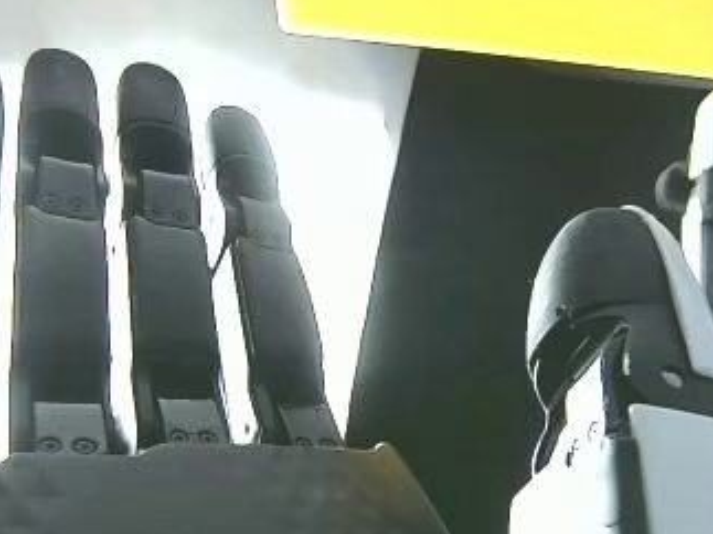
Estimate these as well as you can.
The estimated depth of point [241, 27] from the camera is 548 mm.
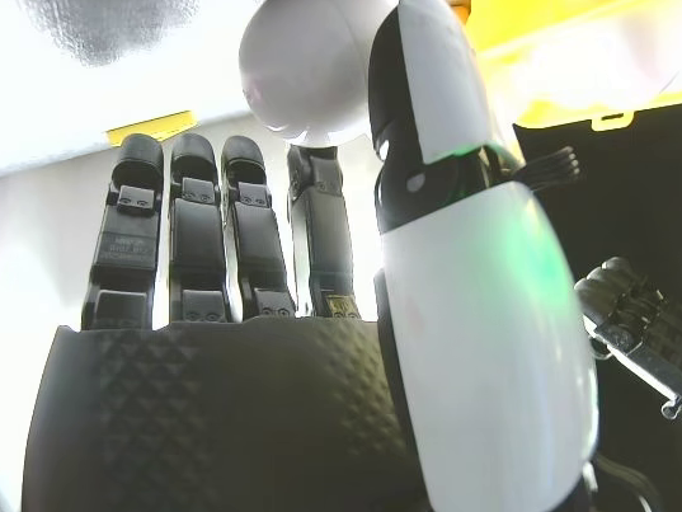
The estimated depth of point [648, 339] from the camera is 260 mm.
